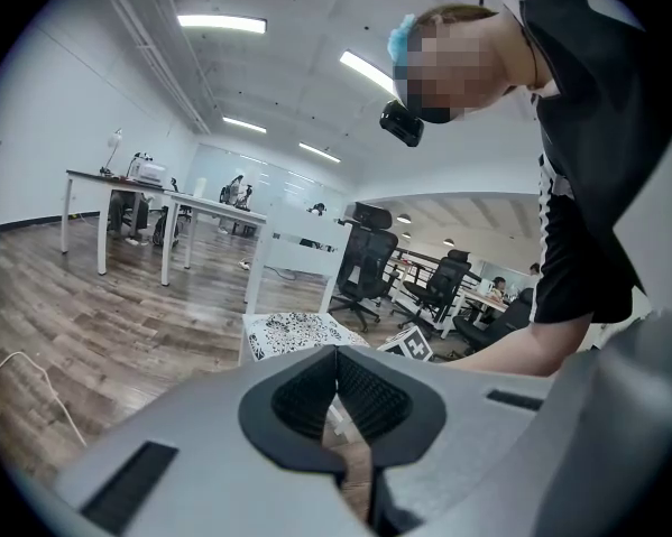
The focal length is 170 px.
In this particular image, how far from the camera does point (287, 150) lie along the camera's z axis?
456.9cm

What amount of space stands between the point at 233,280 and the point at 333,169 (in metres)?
5.228

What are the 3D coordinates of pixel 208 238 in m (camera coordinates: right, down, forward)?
(-2.697, -0.626, 3.037)

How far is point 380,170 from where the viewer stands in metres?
4.562

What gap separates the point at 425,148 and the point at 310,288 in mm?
3865

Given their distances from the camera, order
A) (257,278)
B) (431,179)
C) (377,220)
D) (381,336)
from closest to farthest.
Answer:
(257,278) < (377,220) < (381,336) < (431,179)

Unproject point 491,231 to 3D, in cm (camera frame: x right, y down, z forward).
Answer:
(498.4, -115.3, 419.6)

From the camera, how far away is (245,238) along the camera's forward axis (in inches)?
172.08

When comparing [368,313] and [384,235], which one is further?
[368,313]

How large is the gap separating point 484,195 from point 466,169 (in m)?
0.580

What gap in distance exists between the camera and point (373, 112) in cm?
291.7

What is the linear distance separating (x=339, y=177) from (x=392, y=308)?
4.950m

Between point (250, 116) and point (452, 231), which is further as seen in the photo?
point (452, 231)

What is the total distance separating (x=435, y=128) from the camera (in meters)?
2.681

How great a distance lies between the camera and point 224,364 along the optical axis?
75.2 cm

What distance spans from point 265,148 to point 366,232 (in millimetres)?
5079

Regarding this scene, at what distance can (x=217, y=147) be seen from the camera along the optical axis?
372.0 centimetres

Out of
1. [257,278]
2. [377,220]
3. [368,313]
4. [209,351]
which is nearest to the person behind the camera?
[257,278]

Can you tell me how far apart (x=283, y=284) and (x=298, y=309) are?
63.2cm

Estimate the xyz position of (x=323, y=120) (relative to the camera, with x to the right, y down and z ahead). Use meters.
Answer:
(-0.340, -4.063, 3.714)

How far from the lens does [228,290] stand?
1487 mm

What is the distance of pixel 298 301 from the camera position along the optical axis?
1.848 meters

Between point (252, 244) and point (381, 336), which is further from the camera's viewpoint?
point (252, 244)
